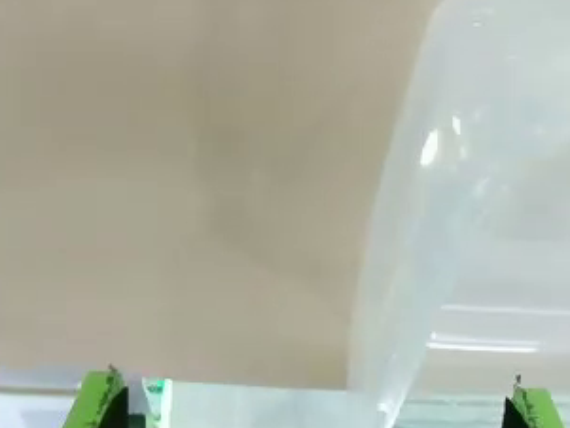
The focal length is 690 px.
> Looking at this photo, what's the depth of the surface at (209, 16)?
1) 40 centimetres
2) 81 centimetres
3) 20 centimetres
3
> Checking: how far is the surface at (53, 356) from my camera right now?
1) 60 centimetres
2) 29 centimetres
2
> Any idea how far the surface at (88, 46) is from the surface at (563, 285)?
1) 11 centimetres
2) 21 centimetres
2
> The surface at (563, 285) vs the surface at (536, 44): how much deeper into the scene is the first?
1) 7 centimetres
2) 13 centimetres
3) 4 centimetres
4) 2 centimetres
1
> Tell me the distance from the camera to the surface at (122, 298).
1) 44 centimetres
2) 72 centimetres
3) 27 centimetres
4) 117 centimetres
3
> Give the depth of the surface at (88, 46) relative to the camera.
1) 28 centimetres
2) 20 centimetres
2
